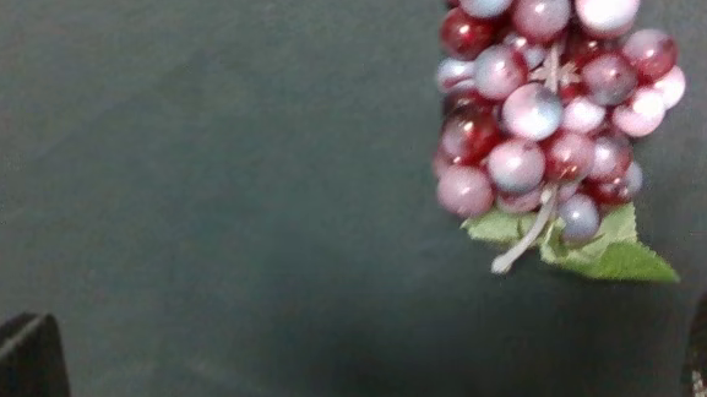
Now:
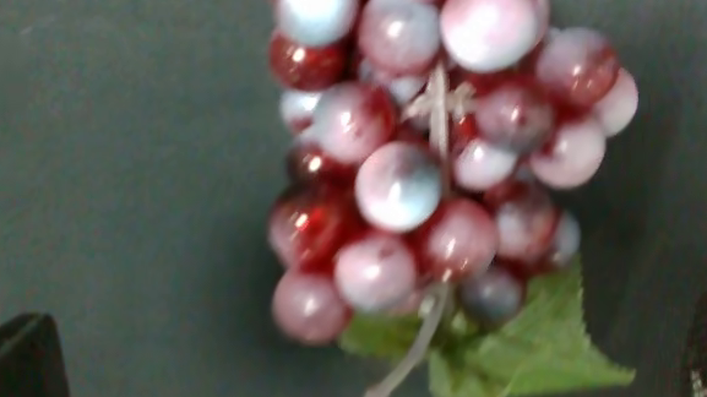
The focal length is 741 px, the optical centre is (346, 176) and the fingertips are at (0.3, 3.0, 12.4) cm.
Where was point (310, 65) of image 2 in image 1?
[471, 35]
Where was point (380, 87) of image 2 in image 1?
[519, 52]
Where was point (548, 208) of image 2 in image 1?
[626, 146]
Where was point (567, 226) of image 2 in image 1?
[634, 169]
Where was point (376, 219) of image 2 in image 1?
[520, 129]
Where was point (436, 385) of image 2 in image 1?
[546, 257]
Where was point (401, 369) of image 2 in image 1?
[523, 244]
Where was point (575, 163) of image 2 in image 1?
[645, 117]
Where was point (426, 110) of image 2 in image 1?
[543, 77]
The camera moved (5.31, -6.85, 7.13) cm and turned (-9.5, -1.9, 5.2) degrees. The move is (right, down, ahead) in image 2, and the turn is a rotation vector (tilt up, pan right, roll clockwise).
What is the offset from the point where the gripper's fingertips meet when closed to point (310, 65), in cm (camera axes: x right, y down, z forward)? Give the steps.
Match in image 1: (471, 35)
Lens distortion: small
Corrected for the turn = (471, 35) rotated by (9.5, 1.9, -5.2) degrees = (483, -112)
Shift in y = -112 - 65 = -177 px
Pixels from centre = -112 - 176 = -288 px
Depth = (focal length * move down - pixels from centre * move ahead) / shift = (741 * (-6.85) - (-288) * 7.13) / (-177) = (-5075.85 - (-2053.44)) / (-177) = -3022.41 / (-177) = 17.1 cm
Right of the camera = (x - centre x) * depth / focal length = (310 - 346) * 17.1 / 741 = -0.8 cm
Down from the camera = (y - centre y) * depth / focal length = (65 - 176) * 17.1 / 741 = -2.6 cm
From the fingertips = (right, down, depth) - fingertips = (-0.8, -2.6, 17.1) - (0.3, 3.0, 12.4) = (-1.1, -5.6, 4.7) cm
If I closed now, would that point be between the fingertips? no
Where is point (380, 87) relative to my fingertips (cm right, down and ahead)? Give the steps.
Match in image 1: (519, 52)
Lens distortion: small
Corrected for the turn = (519, 52) rotated by (9.5, 1.9, -5.2) degrees = (535, -98)
Shift in y = -98 - 87 = -185 px
Pixels from centre = -98 - 176 = -274 px
Depth = (focal length * move down - pixels from centre * move ahead) / shift = (741 * (-6.85) - (-274) * 7.13) / (-185) = (-5075.85 - (-1953.62)) / (-185) = -3122.23 / (-185) = 16.9 cm
Right of the camera = (x - centre x) * depth / focal length = (380 - 346) * 16.9 / 741 = 0.8 cm
Down from the camera = (y - centre y) * depth / focal length = (87 - 176) * 16.9 / 741 = -2.0 cm
From the fingertips = (right, down, depth) - fingertips = (0.8, -2.0, 16.9) - (0.3, 3.0, 12.4) = (0.5, -5.0, 4.5) cm
If I closed now, would that point be between the fingertips? no
